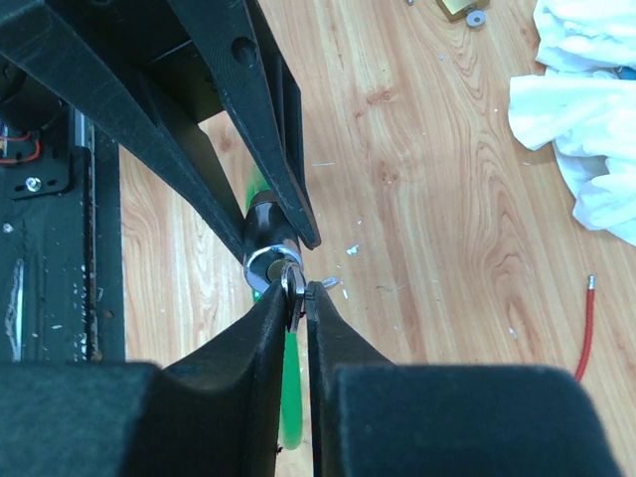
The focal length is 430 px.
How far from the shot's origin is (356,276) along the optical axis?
1.316ft

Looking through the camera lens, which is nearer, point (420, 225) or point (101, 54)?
point (101, 54)

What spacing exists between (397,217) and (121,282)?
0.914 ft

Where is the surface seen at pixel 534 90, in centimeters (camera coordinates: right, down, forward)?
(19.7, -13.4, 38.7)

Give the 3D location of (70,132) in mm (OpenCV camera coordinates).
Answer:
(-267, -114, 455)

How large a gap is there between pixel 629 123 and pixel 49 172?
543 mm

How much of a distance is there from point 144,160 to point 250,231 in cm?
4.6

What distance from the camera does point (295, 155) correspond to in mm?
182

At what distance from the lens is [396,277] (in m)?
0.40

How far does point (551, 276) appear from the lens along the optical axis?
38.9cm

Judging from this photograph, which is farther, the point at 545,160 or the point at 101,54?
the point at 545,160

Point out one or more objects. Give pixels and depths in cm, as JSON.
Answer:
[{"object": "key", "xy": [295, 296], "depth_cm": 13.7}]

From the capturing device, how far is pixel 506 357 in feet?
1.23

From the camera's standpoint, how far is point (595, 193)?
355 mm

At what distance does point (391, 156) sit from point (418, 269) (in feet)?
0.39

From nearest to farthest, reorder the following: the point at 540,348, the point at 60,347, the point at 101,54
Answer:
1. the point at 101,54
2. the point at 540,348
3. the point at 60,347

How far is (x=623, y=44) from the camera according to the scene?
37.5cm

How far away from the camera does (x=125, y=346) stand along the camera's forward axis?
0.40 meters
